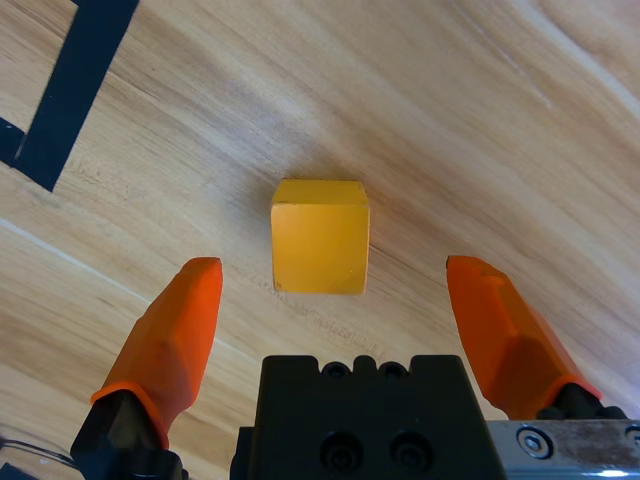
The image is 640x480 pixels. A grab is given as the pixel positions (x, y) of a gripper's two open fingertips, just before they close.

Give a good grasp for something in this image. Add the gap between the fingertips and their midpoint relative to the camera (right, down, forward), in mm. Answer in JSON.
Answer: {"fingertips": [[256, 225], [383, 226]], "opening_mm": 60, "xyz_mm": [0, -10, 184]}

